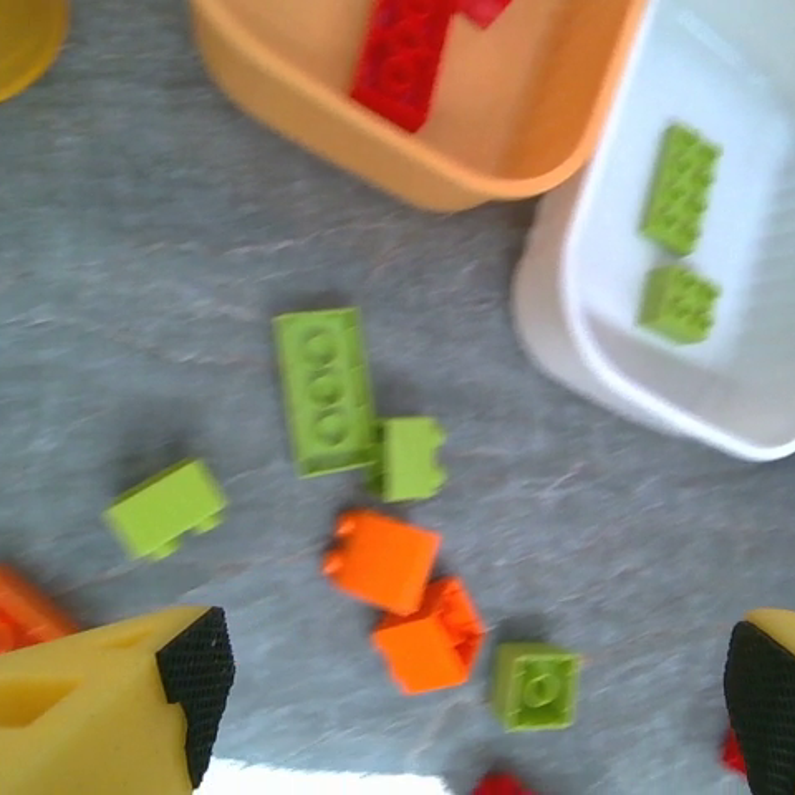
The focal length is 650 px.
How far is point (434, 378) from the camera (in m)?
0.292
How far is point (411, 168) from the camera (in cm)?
23.2
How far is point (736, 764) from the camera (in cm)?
35.2
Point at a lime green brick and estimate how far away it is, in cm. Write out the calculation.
Location: (183, 501)
Endpoints: (148, 481), (181, 534)
Size in pixels = sqrt((181 - 148)^2 + (534 - 481)^2) = 62 px
Real size: about 2.1 cm
Depth = focal length * real size / size in pixels = 650 * 2.1 / 62 = 22.0 cm
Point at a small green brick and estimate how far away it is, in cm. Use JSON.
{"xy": [686, 169], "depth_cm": 33.9}
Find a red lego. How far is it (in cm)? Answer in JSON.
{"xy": [399, 62], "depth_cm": 26.3}
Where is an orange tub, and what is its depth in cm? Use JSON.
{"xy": [524, 90], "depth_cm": 30.9}
